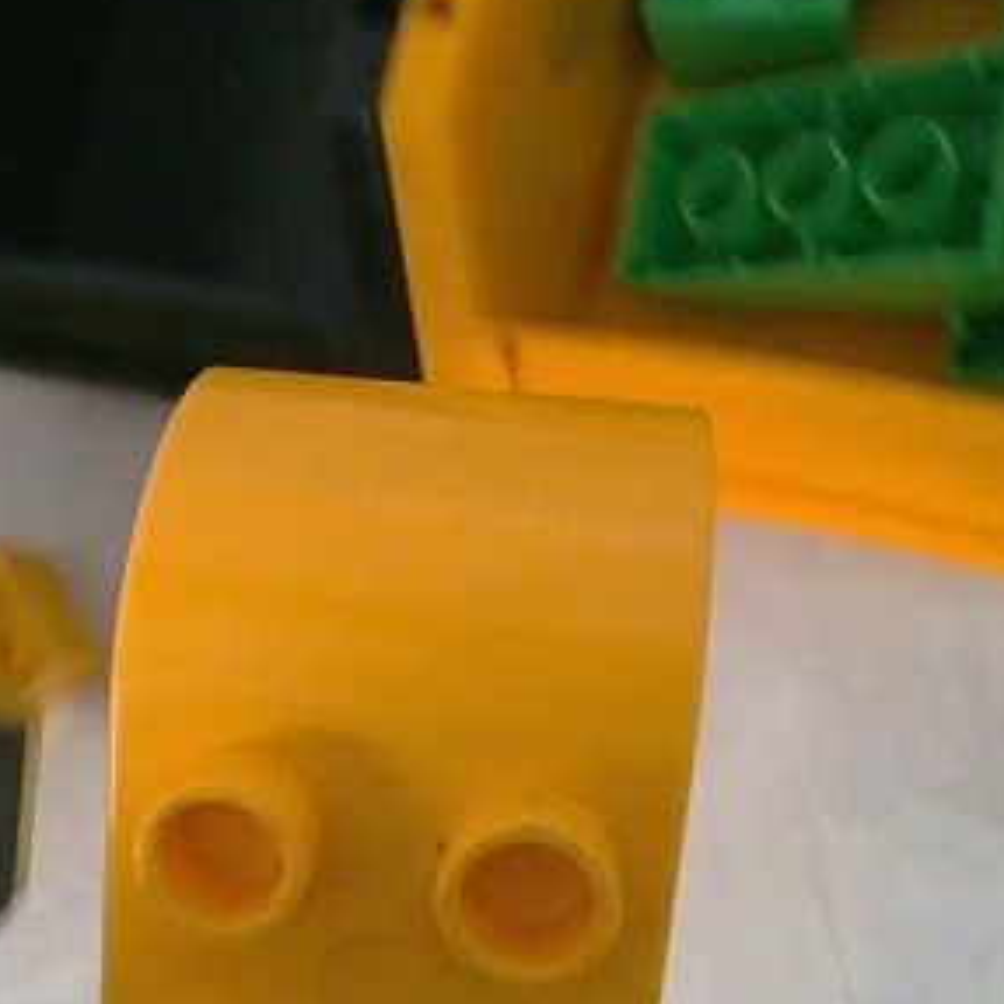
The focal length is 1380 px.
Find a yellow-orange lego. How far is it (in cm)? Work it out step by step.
Position in the image: (418, 610)
Edges: (111, 820), (675, 883)
Size in the image = √((675 - 111)² + (883 - 820)²) = 568 px
True size ≈ 3.1 cm
Depth = focal length × true size / size in the image = 1380 × 3.1 / 568 = 7.5 cm
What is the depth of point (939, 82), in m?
0.195
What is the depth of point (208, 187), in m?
0.291
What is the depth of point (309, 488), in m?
0.077
